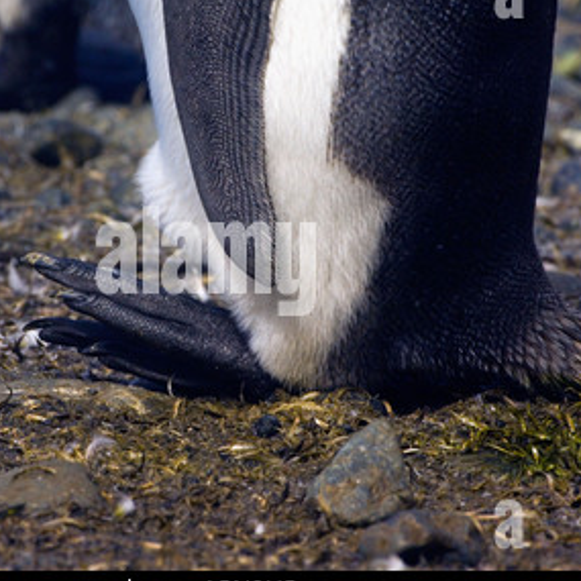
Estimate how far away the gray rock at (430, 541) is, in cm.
386.7
